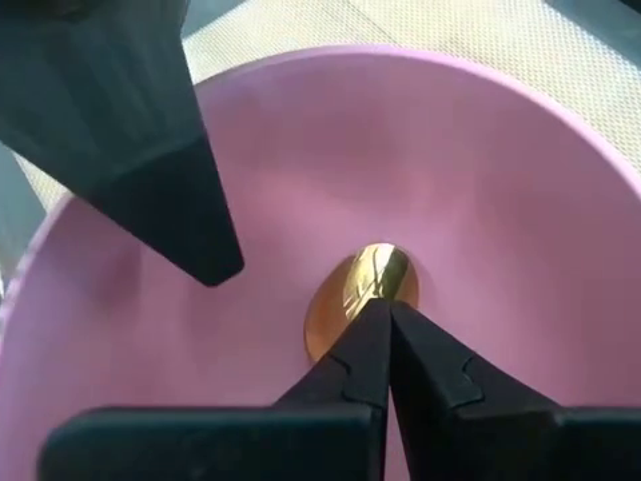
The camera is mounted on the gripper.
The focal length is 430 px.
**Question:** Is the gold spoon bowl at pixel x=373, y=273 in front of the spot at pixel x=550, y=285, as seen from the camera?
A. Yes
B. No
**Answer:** B

